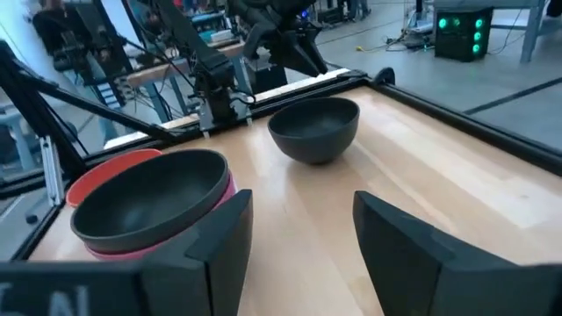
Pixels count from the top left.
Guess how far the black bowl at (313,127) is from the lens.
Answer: Looks like 0.528 metres.
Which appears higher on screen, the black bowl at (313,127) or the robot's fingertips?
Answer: In the photo, the black bowl at (313,127) appears higher than the robot's fingertips.
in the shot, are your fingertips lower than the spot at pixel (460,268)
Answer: No.
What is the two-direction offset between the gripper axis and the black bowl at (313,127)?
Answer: You'd move 0.049 metres to the right and 0.079 metres down.
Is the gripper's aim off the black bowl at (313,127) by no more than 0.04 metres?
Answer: No
